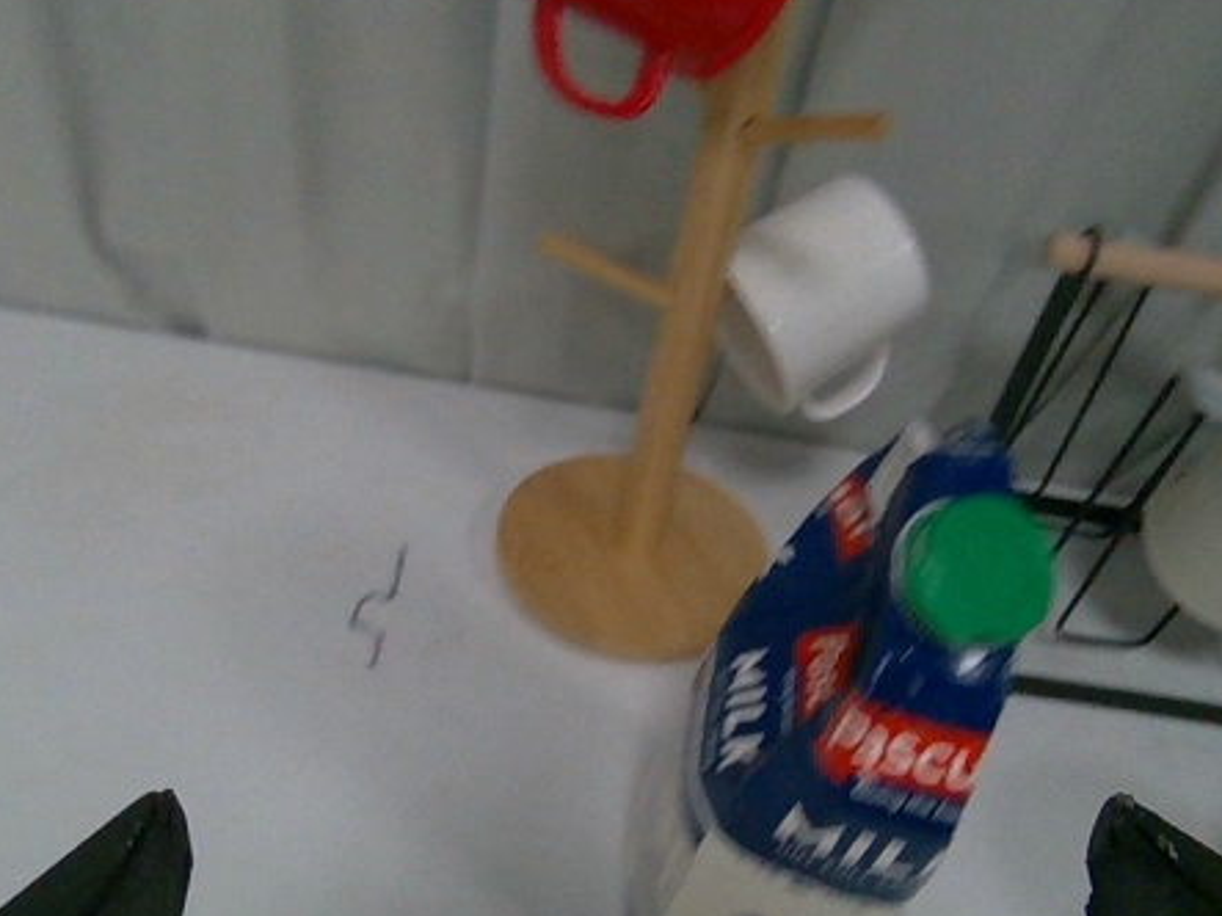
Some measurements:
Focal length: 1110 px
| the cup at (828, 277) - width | 3 inches. |
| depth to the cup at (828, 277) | 16 inches. |
